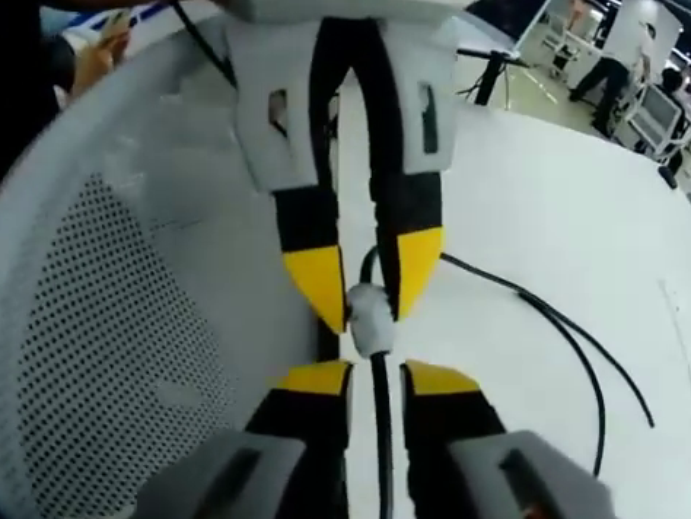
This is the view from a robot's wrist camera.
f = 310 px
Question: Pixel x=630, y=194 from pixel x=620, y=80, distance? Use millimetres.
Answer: 3234

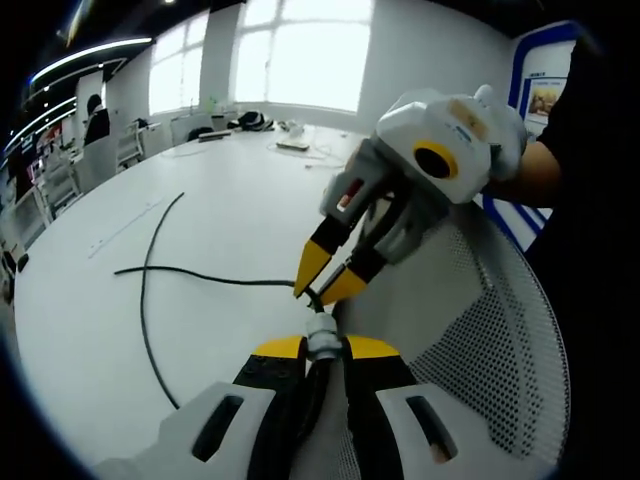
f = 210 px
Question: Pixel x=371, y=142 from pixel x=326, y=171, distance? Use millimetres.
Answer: 671

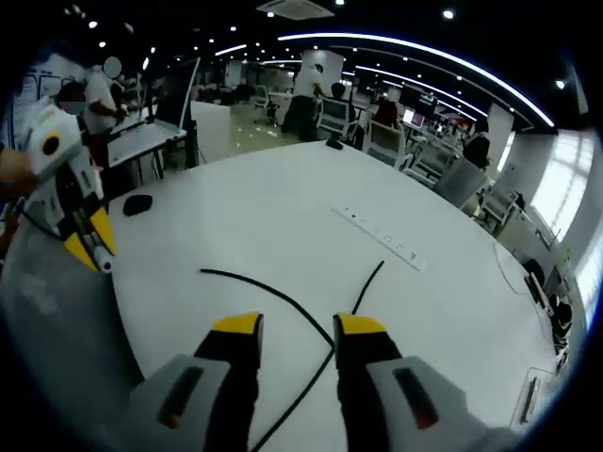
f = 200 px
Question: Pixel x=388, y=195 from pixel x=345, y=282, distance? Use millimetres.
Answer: 460

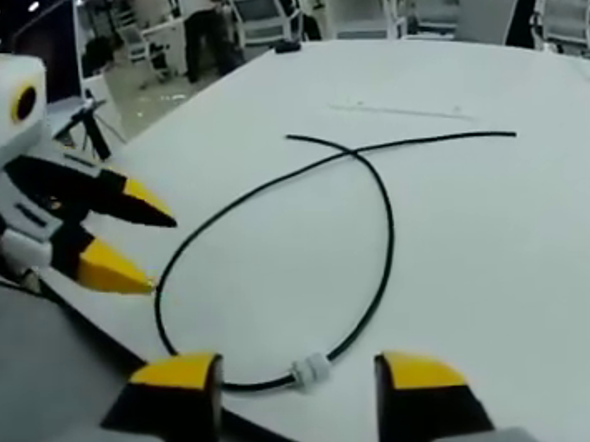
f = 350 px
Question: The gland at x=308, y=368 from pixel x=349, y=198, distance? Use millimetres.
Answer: 238

